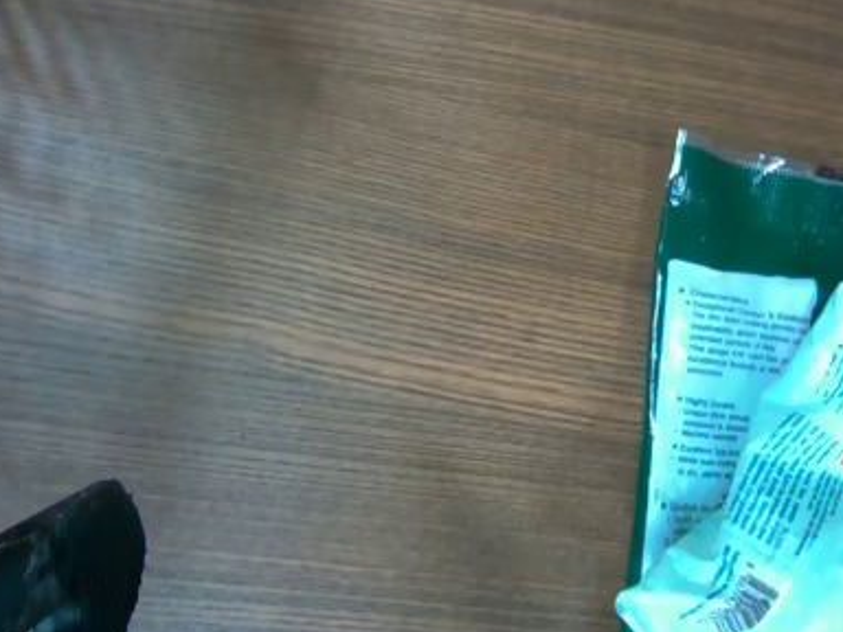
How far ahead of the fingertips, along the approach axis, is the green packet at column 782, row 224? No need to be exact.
16 cm from the fingertips.
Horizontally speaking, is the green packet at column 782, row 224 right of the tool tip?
Yes
